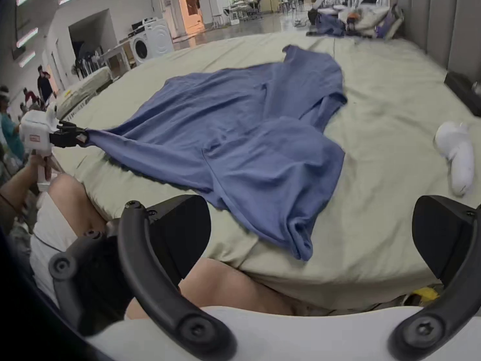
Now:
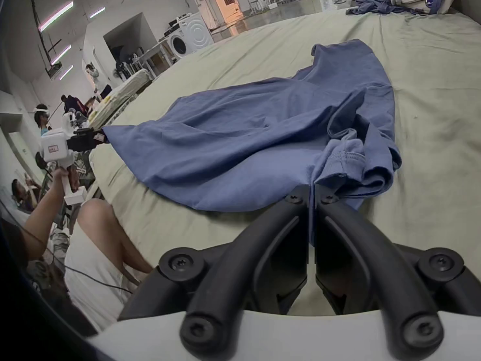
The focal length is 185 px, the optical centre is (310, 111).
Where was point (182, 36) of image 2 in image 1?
[145, 40]
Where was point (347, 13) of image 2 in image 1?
[307, 34]
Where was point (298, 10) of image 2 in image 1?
[258, 29]
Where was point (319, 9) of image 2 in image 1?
[279, 30]
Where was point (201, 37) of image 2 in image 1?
[163, 44]
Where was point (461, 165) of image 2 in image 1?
[387, 129]
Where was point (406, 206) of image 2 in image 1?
[349, 151]
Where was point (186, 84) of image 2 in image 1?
[157, 81]
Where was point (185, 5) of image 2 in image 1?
[151, 9]
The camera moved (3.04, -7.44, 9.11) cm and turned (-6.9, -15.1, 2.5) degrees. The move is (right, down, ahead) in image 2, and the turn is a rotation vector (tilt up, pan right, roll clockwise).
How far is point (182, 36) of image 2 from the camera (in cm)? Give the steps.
Same point in image 1: (145, 40)
Lens distortion: too large to triangulate
Estimated depth ≈ 243.7 cm
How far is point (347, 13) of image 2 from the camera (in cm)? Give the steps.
Same point in image 1: (307, 34)
Lens distortion: too large to triangulate
Estimated depth ≈ 74.7 cm
